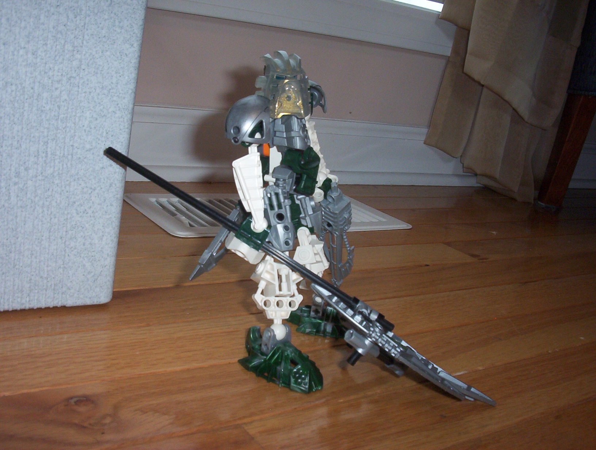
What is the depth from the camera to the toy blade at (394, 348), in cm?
39.1
